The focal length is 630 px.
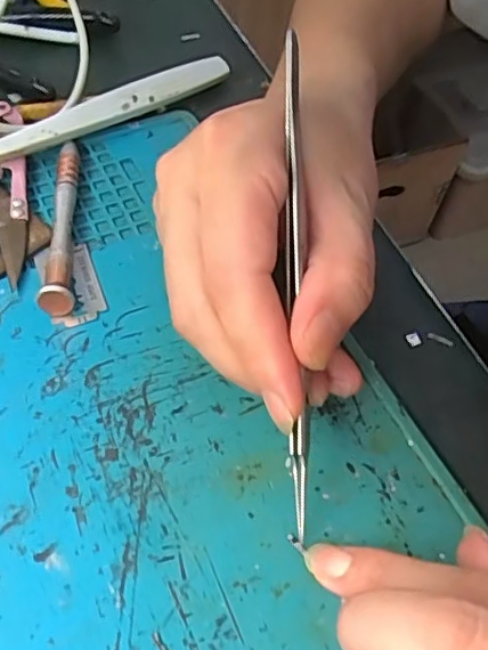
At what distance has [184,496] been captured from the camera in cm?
20.6

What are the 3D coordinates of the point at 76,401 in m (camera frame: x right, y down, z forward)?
(-0.060, 0.028, 0.222)

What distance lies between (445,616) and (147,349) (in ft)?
0.456

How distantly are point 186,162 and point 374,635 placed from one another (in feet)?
0.481

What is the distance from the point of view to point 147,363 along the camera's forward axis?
23.5 cm

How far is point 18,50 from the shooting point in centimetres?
34.3

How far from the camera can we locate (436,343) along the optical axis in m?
0.253

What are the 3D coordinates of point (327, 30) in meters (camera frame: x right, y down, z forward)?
(0.035, -0.124, 0.283)

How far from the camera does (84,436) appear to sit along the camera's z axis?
0.215m

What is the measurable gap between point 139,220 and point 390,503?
15.6cm

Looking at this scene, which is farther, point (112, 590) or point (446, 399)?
point (446, 399)

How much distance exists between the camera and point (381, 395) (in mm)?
234

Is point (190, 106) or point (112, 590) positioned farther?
point (190, 106)

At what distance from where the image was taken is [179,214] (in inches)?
8.03

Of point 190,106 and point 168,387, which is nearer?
point 168,387

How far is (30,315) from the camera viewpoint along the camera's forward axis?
24.2 centimetres

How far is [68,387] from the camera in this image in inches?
8.88

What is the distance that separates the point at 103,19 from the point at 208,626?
0.999 feet

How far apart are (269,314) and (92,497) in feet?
0.275

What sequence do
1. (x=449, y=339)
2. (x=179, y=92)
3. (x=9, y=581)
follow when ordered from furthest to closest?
(x=179, y=92)
(x=449, y=339)
(x=9, y=581)

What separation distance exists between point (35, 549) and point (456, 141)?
3.675ft

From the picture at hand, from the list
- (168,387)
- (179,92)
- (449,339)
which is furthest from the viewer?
(179,92)

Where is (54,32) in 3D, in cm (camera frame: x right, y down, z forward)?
(-10.2, -15.5, 34.7)
